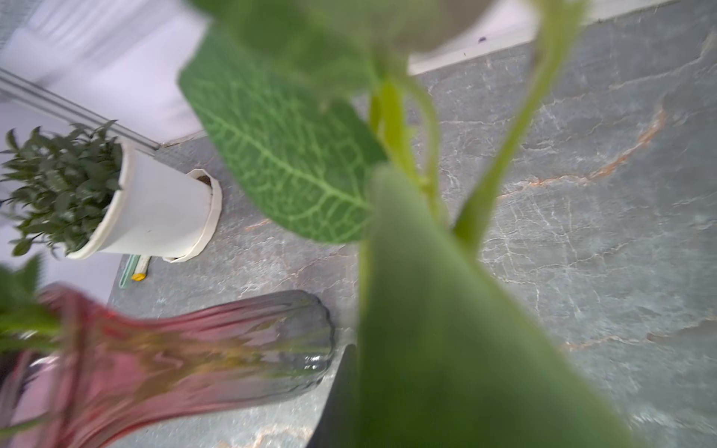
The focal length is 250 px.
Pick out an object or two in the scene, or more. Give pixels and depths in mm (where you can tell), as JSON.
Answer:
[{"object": "vase", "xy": [185, 349]}, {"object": "green plant", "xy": [78, 183], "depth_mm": 311}]

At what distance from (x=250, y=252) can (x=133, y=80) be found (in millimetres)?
371

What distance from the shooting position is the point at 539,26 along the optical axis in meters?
0.27

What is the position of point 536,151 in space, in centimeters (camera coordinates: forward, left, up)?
(23.9, -16.9, 6.0)

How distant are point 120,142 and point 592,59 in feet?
1.86

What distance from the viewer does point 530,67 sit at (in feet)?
0.84

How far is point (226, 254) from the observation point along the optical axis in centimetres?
40.5

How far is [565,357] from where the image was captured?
189 millimetres

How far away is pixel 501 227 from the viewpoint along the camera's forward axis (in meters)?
0.24

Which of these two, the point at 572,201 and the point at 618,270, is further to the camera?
the point at 572,201

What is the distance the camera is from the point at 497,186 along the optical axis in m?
0.24

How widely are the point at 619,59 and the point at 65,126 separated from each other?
0.90 meters

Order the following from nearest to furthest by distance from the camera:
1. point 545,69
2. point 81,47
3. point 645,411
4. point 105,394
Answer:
point 105,394
point 645,411
point 545,69
point 81,47

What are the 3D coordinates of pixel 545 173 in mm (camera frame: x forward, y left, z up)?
(232, -172, 40)

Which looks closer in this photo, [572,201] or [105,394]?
[105,394]

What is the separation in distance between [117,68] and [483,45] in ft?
1.89

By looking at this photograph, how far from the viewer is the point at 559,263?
211 millimetres

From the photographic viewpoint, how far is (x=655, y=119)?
0.20 m
